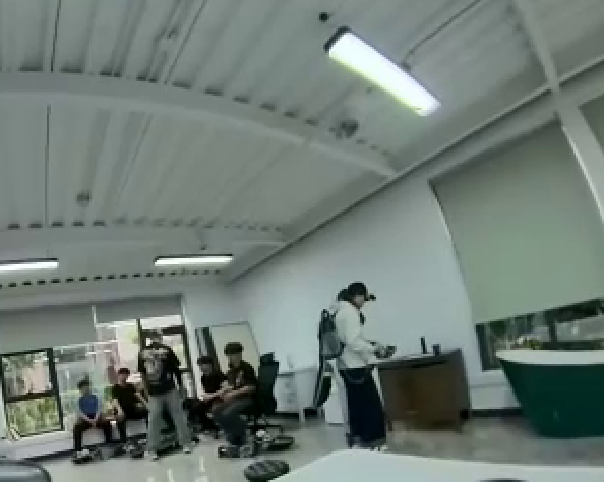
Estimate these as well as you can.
Please tell me the depth of point (236, 90) as seen from the camera.
1. 2.3 m
2. 1.2 m
3. 8.2 m
4. 4.4 m
1
Of point (253, 271) and point (1, 393), which one is farther from the camera?
1. point (1, 393)
2. point (253, 271)
2
farther from camera: point (444, 381) or point (125, 125)?
1. point (444, 381)
2. point (125, 125)
1
Distance of point (216, 417) from the lens?
1. 3.3 m
2. 14.3 m
3. 6.9 m
4. 29.6 m
1
depth of point (214, 436)
1. 3.6 m
2. 2.3 m
1
distance point (253, 271) and point (1, 393)
1. 16.5 m
2. 4.9 m
3. 9.0 m
4. 2.7 m
2
